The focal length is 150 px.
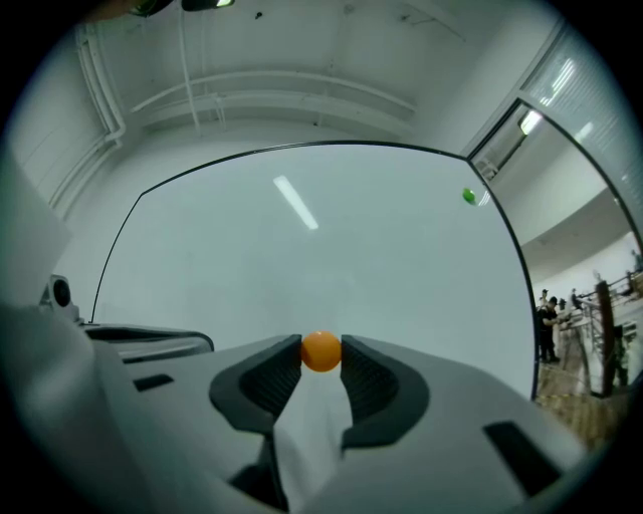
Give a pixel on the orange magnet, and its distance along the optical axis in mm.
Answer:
[322,350], 100 mm

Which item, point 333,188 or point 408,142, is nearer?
point 333,188

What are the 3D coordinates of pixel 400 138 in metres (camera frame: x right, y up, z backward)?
(0.970, 1.482, -1.468)

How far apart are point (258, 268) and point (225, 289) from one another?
54 mm

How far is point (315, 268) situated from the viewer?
180 millimetres

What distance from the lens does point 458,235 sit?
0.600 feet

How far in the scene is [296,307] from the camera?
0.533 ft

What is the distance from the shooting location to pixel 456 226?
190 millimetres

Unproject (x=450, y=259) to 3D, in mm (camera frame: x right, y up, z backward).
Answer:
(174, -3, -169)

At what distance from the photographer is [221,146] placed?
110.8cm

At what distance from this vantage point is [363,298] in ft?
0.53

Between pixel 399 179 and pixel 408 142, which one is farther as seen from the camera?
pixel 408 142

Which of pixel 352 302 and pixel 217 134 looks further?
pixel 217 134

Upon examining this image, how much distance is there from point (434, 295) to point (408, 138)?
81.11 inches

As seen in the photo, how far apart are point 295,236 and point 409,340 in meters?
0.19

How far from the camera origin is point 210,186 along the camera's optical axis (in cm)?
28.2

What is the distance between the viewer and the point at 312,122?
4.811 ft

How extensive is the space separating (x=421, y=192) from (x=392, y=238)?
12.2 cm
